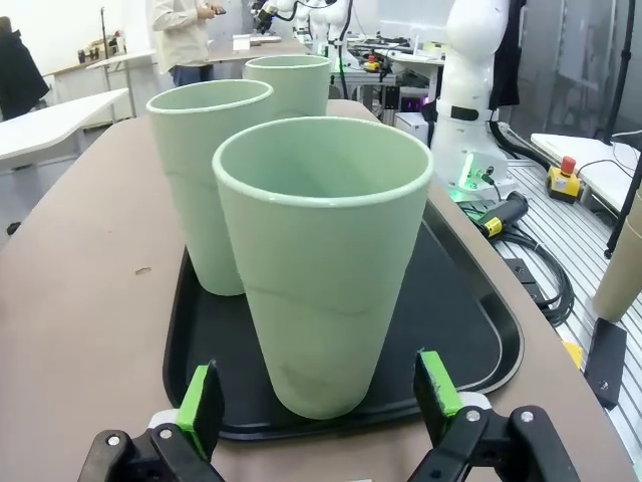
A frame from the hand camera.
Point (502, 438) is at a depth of 87 mm.
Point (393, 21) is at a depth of 2037 mm.
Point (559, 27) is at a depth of 2429 mm.
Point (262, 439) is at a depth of 186 mm.
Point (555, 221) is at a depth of 667 mm.
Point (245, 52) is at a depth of 1848 mm.
